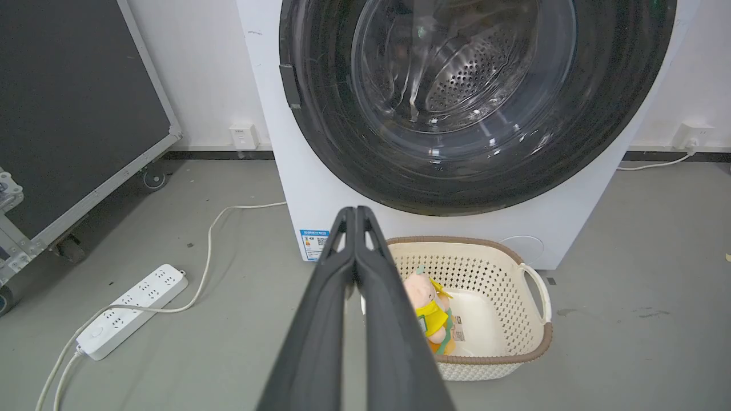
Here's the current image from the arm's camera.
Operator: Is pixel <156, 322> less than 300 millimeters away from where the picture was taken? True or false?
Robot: false
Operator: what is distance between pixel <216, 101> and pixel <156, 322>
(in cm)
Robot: Around 78.4 centimeters, point to point.
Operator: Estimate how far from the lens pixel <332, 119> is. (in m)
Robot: I'd say 0.435 meters.
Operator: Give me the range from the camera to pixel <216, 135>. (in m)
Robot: Approximately 1.147 meters.
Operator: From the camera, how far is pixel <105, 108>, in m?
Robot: Maybe 0.782 meters.
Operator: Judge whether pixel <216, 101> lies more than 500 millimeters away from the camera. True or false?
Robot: true
